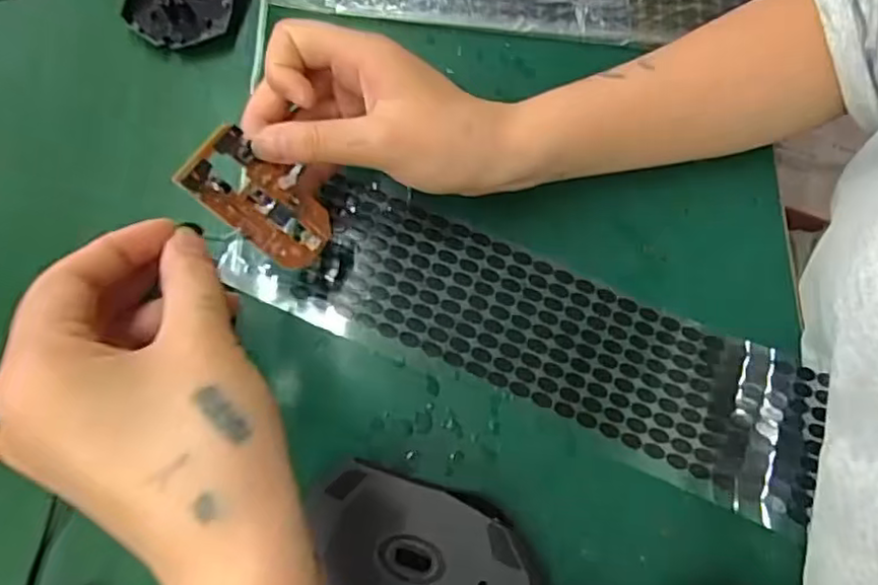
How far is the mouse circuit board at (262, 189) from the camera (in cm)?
29.9
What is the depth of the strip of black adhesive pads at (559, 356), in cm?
33.9
